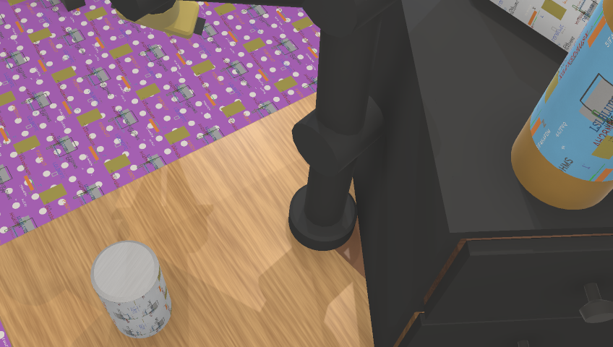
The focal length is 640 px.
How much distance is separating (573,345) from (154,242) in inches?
19.28

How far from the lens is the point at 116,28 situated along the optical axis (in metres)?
2.06

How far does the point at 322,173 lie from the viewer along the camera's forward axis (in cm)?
63.8

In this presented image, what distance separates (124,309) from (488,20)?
17.15 inches

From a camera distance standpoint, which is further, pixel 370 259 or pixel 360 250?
pixel 360 250

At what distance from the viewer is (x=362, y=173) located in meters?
0.77

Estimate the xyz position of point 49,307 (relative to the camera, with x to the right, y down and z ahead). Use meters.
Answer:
(-0.292, 0.152, 0.723)

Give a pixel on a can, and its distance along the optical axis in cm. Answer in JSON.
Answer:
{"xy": [132, 288], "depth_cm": 61.5}

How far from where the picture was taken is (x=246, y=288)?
751mm

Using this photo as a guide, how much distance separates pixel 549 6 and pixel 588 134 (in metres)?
0.18

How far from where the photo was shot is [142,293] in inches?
24.22

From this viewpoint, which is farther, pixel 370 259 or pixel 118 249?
pixel 370 259

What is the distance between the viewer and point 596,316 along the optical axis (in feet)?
1.65

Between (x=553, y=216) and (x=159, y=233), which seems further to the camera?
(x=159, y=233)

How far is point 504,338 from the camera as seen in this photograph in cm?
63.9

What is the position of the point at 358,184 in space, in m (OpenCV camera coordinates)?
(0.066, 0.014, 0.797)

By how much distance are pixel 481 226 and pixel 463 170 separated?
0.05 metres

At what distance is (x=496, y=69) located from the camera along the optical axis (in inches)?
20.72
